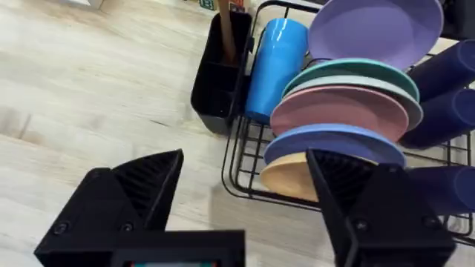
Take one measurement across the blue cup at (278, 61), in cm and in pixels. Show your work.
Real size ≈ 15.9 cm
Edges: (260, 121), (291, 20)
Apparent size = √((291 - 260)² + (121 - 20)²) = 106 px
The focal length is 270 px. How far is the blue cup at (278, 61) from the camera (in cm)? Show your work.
Distance = focal length · real size / apparent size = 270 · 15.9 / 106 = 40.5 cm
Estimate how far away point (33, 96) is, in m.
0.47
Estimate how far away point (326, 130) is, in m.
0.29
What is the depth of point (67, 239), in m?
0.11
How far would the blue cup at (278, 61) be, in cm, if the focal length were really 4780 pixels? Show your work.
Distance = focal length · real size / apparent size = 4780 · 15.9 / 106 = 717.0 cm
